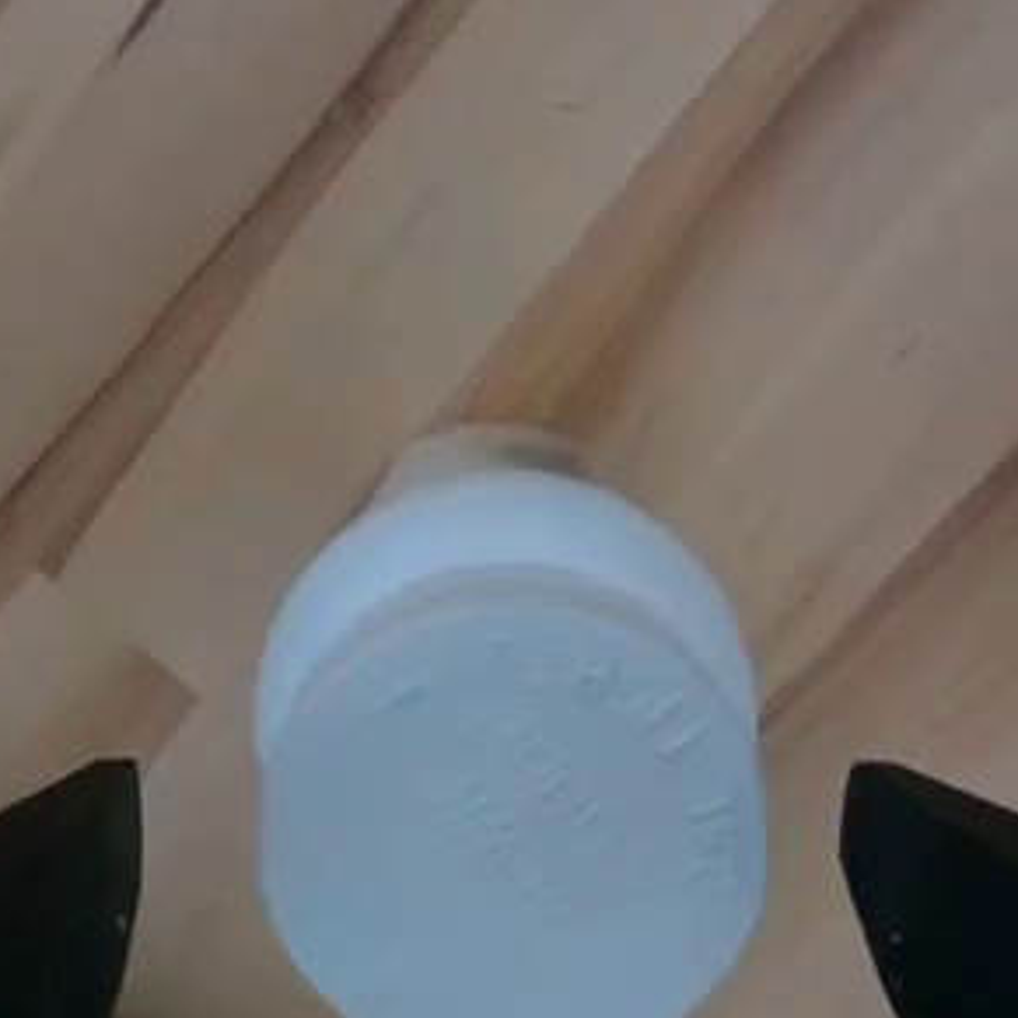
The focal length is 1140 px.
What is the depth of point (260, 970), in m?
0.263
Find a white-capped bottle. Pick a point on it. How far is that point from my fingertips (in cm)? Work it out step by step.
Where the fingertips would meet: at (515, 823), depth: about 11.0 cm
White-capped bottle: at (509, 774), depth: about 10.8 cm
Forward = object depth - fingertip depth = 10.8 - 11.0 = -0.2 cm
Right of the fingertips: about -0.1 cm
Down from the fingertips: about -0.5 cm
Distance = sqrt(forward^2 + right^2 + down^2) = sqrt((-0.2)^2 + (-0.1)^2 + (-0.5)^2) = 0.5 cm
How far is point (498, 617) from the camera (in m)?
0.104
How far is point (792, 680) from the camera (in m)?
0.239
